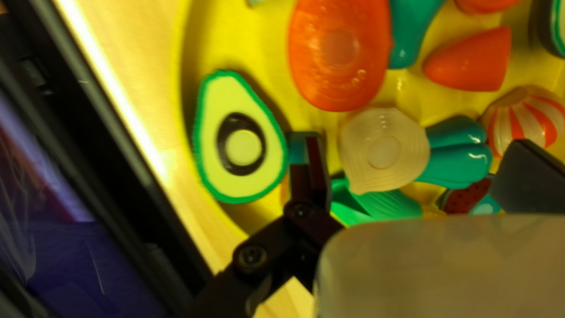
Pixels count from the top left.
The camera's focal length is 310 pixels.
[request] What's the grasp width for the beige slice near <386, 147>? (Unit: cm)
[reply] 4.8 centimeters
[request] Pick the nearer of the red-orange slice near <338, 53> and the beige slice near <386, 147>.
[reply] the red-orange slice
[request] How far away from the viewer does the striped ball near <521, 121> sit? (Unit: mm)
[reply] 185 millimeters
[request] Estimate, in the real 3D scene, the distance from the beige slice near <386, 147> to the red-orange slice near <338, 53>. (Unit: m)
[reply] 0.058 meters
